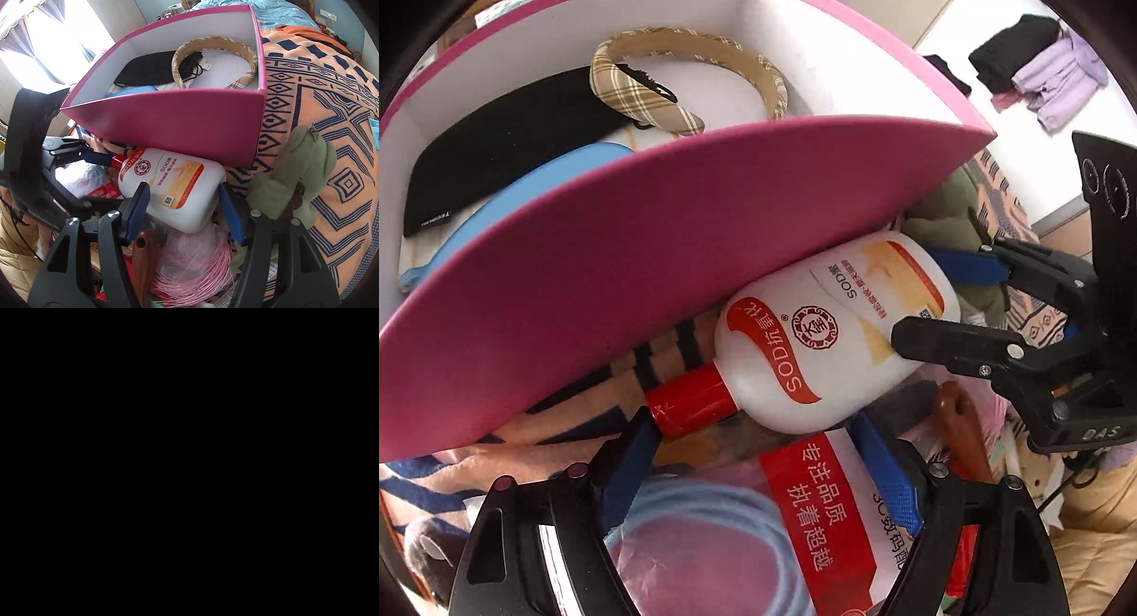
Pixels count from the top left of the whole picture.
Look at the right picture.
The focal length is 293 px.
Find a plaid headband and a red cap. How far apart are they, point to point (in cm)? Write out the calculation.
Plaid headband: pixel (664, 104), depth ~ 12.7 cm
Red cap: pixel (689, 408), depth ~ 9.7 cm
Gap in the image plane ~ 16.5 cm
Depth gap = 12.7 - 9.7 = 3.0 cm
Straight-line distance = sqrt(gap in the image plane**2 + depth gap**2) = sqrt(16.5**2 + 3.0**2) = 16.8 cm
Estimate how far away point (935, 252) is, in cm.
13.8
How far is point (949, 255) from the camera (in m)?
0.134
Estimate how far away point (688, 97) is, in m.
0.161
